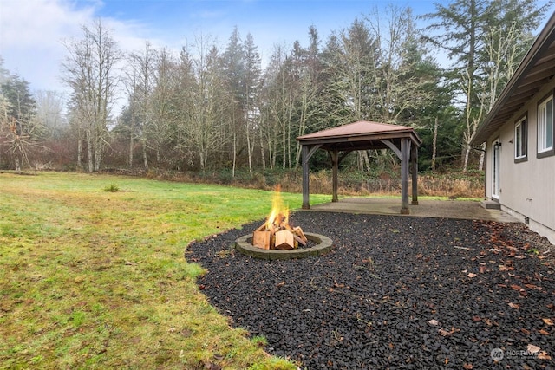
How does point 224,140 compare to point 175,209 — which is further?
point 224,140

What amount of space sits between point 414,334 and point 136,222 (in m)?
5.46

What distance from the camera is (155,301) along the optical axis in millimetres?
2629

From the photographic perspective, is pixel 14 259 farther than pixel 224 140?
No

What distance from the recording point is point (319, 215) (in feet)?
24.4

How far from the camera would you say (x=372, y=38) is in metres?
18.0

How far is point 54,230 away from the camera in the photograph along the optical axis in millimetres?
4746

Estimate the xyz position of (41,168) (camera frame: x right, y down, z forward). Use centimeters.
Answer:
(-1692, -118, 2069)

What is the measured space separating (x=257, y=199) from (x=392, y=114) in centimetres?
1176

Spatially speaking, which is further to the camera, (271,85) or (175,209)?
(271,85)

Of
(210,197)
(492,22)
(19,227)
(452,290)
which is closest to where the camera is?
(452,290)

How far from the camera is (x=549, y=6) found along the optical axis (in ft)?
51.5

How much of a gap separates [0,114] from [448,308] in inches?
950

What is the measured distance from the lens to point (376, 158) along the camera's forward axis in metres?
19.3

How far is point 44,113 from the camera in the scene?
34.6 meters

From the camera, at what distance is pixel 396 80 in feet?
56.9

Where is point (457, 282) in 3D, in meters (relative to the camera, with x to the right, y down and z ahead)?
(1.83, 1.00, 2.94)

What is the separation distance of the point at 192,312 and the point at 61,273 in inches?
69.8

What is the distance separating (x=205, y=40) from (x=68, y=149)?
675 inches

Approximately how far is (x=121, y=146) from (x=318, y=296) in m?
27.7

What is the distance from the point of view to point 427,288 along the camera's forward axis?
2834 mm

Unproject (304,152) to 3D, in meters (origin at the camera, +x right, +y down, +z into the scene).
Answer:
(0.79, -0.96, 8.40)

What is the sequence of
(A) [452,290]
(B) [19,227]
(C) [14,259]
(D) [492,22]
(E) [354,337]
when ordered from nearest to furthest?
(E) [354,337] < (A) [452,290] < (C) [14,259] < (B) [19,227] < (D) [492,22]
